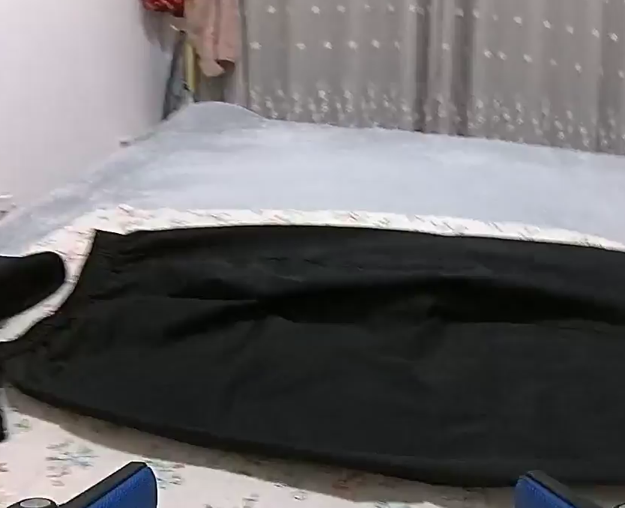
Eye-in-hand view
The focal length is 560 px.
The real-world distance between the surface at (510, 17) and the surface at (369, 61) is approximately 0.71 m.
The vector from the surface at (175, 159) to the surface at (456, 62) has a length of 1.72 m.
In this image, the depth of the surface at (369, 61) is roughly 2.61 m.
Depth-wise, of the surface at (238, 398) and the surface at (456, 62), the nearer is the surface at (238, 398).
